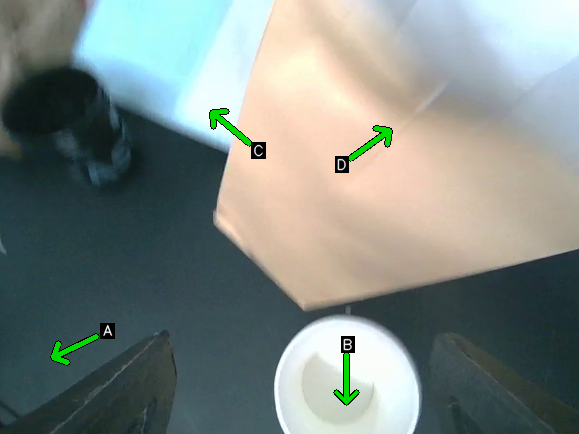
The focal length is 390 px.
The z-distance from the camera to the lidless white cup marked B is 0.321 m.
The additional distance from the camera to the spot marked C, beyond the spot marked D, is 0.254 m.
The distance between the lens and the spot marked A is 0.359 m.
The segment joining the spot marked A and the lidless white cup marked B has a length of 0.272 m.
